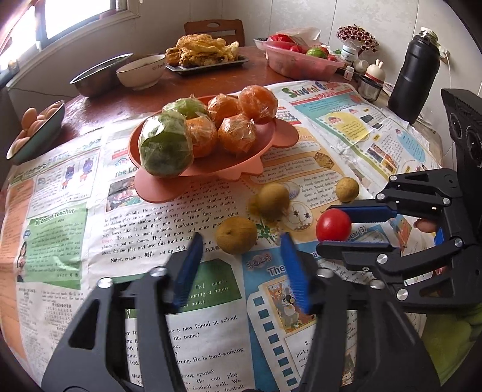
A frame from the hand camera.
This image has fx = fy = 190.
From the camera's view, which of the two is not the leftmost: the small brown-yellow round fruit at (x=236, y=234) or the small yellow-brown round fruit at (x=347, y=189)?

The small yellow-brown round fruit

Along the image's horizontal, which way should someone push the small brown-yellow round fruit at (x=236, y=234) to move it toward the small yellow-brown round fruit at (x=347, y=189), right or left?

Right

